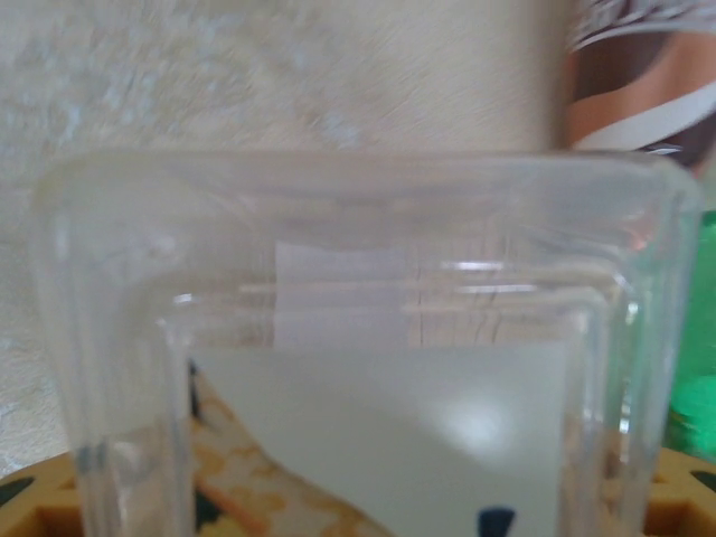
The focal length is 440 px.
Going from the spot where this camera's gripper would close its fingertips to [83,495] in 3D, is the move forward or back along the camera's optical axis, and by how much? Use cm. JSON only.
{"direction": "back", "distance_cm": 3.3}

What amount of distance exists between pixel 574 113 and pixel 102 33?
0.499ft

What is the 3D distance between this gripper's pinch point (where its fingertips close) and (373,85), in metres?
0.112

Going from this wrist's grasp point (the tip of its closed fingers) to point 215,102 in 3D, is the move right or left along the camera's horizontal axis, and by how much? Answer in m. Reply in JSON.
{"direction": "left", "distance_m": 0.044}

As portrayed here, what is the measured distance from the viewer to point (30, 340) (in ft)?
0.399

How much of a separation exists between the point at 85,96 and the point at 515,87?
14.6cm

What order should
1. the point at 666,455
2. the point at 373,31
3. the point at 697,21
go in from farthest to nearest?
the point at 373,31
the point at 697,21
the point at 666,455

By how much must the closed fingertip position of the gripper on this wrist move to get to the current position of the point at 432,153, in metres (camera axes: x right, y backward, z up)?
(0.027, -0.060, 0.074)

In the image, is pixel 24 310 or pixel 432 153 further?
pixel 432 153

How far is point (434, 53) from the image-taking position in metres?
0.156

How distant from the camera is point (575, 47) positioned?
0.146 metres

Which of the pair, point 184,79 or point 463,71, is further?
point 463,71

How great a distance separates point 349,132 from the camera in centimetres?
14.7

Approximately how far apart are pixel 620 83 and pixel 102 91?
0.156m

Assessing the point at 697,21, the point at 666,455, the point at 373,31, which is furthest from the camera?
the point at 373,31

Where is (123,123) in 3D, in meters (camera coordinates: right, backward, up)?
(-0.069, -0.130, 0.043)

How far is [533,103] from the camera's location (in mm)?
166

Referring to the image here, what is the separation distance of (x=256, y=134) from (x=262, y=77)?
0.019 metres

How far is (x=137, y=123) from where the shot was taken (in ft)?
0.428

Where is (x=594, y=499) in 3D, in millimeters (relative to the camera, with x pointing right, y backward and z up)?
(32, -57, -31)

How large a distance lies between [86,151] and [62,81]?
0.85 inches

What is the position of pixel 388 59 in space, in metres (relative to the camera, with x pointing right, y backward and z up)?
(0.012, -0.152, 0.072)

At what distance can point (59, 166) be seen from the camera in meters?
0.123

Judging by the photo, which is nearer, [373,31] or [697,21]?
[697,21]

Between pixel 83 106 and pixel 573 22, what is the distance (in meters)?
0.164

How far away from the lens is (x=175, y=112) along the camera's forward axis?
13.3cm

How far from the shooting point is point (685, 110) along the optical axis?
125mm
